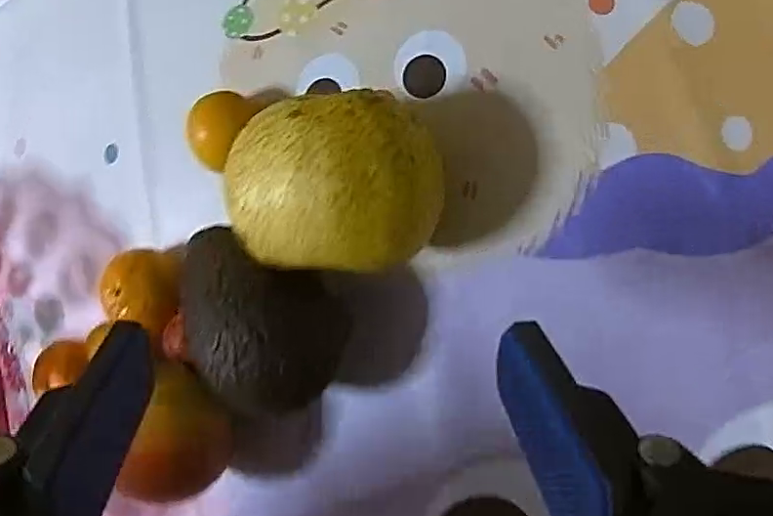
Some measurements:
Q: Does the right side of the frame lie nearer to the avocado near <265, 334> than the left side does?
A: No.
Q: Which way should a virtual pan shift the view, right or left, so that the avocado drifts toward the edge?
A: Right.
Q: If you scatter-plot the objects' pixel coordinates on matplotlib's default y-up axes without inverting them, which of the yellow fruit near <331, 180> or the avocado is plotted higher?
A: The avocado.
